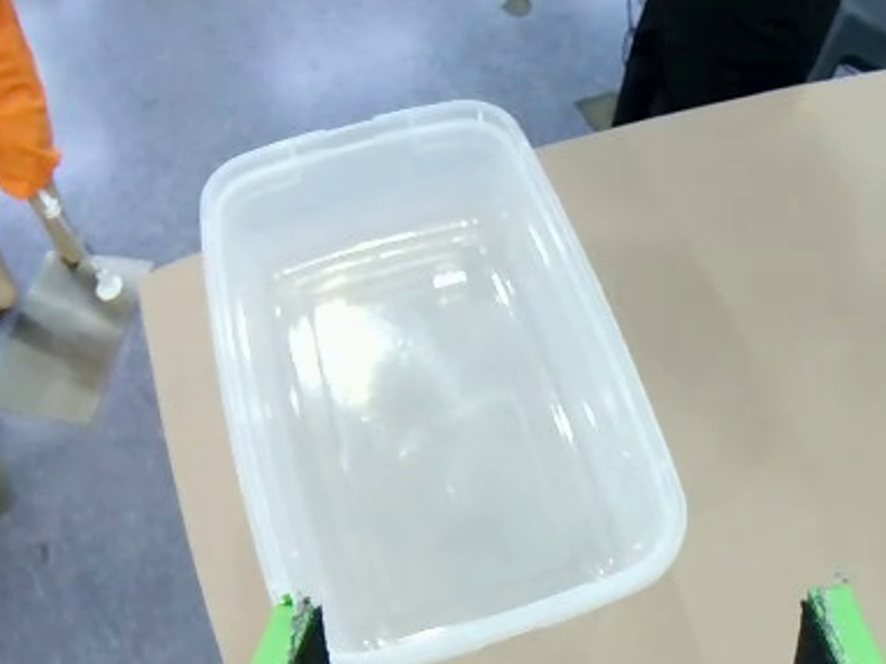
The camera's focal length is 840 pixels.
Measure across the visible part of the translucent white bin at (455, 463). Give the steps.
True size ≈ 21.3 cm
Edges: (234, 442), (613, 319)
Apparent size = √((613 - 234)² + (442 - 319)²) = 398 px
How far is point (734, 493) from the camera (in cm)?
54.2
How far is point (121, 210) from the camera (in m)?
1.70
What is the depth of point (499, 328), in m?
0.58
